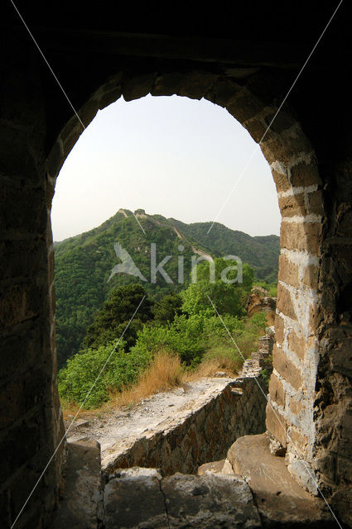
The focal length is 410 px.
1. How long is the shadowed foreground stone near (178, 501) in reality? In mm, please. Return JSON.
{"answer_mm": 580}
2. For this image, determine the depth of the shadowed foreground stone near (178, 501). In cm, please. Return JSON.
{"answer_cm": 158}
